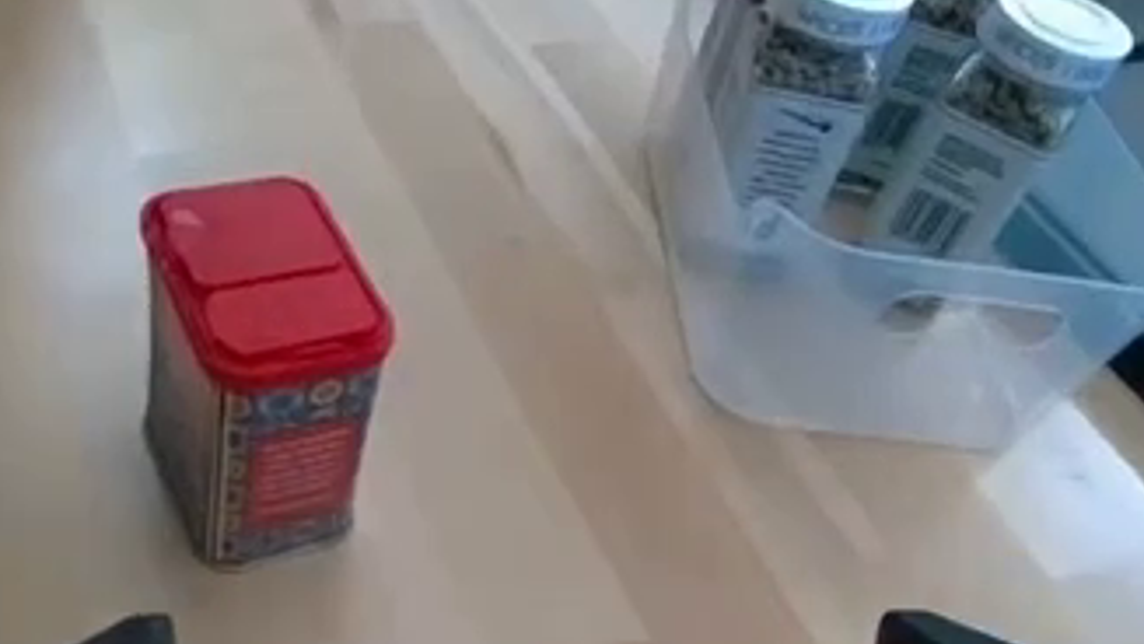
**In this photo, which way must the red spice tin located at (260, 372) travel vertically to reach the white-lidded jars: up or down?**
up

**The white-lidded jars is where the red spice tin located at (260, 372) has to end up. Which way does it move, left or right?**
right

